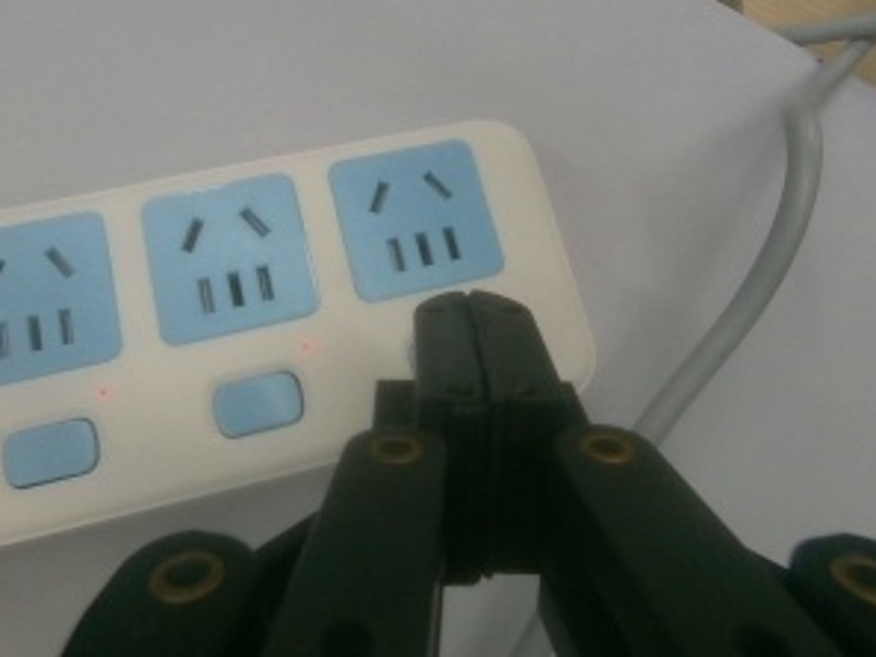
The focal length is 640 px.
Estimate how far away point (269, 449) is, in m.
0.13
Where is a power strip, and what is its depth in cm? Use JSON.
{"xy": [78, 360], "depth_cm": 13.2}
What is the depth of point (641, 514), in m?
0.06
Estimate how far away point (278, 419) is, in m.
0.13
